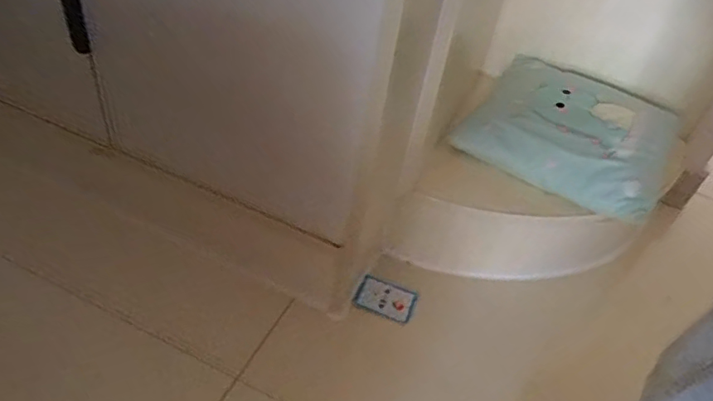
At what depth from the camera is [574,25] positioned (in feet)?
3.19

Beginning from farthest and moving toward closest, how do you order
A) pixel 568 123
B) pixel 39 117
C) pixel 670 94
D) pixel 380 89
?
1. pixel 670 94
2. pixel 568 123
3. pixel 39 117
4. pixel 380 89

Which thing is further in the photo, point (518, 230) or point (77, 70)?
point (518, 230)

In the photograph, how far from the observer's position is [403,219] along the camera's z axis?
81.3 cm

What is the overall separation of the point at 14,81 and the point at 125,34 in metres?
0.19

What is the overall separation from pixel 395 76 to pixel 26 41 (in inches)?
17.40

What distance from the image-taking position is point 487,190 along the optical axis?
793 mm

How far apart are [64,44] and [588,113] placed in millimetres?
754

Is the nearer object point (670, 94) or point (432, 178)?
point (432, 178)

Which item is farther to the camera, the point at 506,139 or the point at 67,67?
the point at 506,139

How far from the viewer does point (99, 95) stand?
2.353 feet

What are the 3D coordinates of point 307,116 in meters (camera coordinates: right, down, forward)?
(-0.059, -0.102, 0.650)

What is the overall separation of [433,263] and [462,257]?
4.8 centimetres

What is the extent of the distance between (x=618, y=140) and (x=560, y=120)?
88mm

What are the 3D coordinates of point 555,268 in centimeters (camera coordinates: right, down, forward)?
(32.2, 11.0, 86.7)

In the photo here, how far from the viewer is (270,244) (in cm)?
75.8

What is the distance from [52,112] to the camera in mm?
735

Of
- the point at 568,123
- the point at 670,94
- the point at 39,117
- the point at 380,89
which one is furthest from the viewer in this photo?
the point at 670,94

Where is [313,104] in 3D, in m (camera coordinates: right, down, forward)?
(-0.051, -0.114, 0.633)

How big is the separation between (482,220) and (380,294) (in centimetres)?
18.6

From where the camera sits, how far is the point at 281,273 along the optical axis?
778 millimetres

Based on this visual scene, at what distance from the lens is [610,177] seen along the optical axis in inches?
29.80

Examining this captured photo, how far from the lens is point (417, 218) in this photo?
2.668 feet
